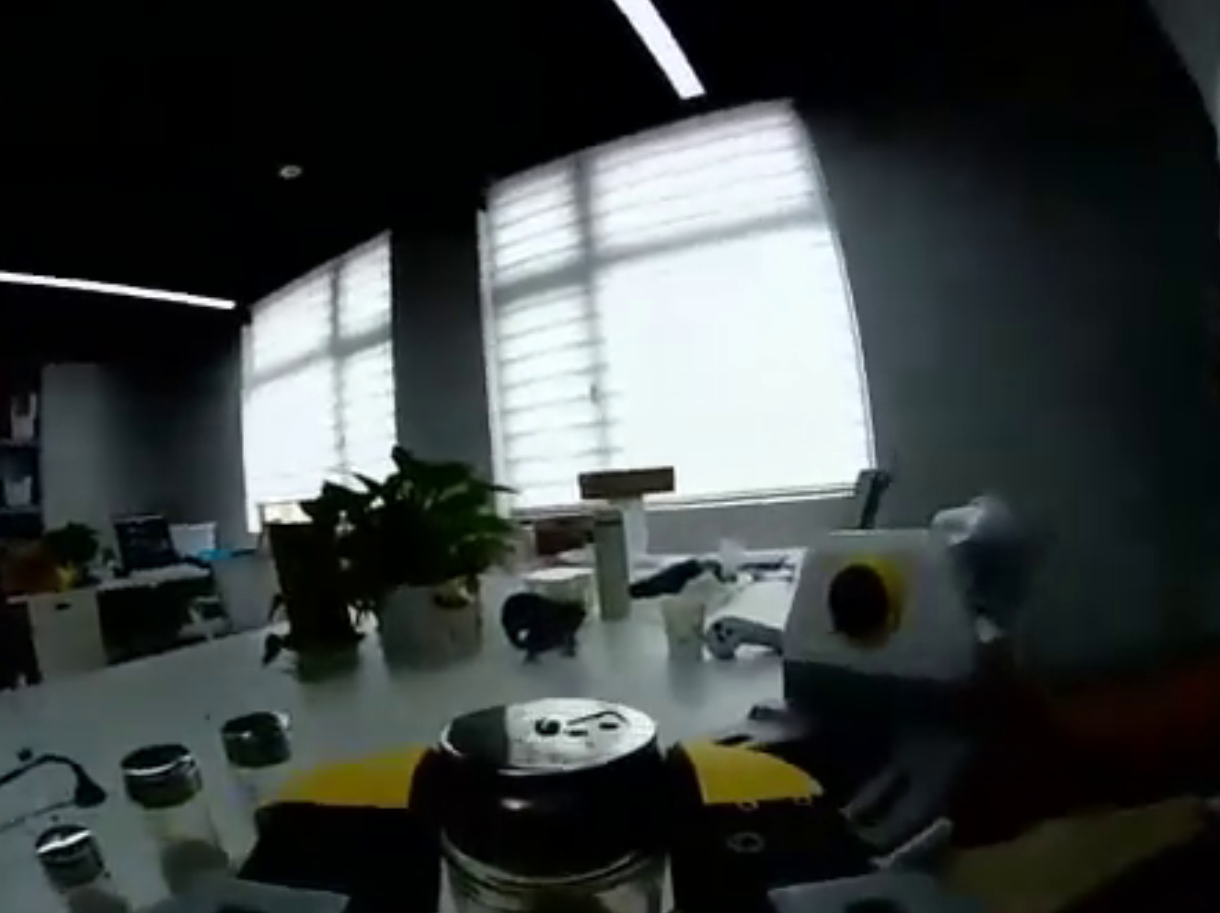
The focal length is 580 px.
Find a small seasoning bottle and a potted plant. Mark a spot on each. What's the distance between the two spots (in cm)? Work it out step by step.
Small seasoning bottle: pixel (255, 740), depth ≈ 33.3 cm
Potted plant: pixel (420, 533), depth ≈ 94.2 cm
Offset in the image plane ≈ 10.5 cm
Depth offset = 94.2 - 33.3 = 60.9 cm
Total distance = √(offset in the image plane² + depth offset²) = √(10.5² + 60.9²) = 61.8 cm
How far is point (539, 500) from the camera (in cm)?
274.0
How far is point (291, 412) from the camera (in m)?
3.629
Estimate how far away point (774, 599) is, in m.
1.111
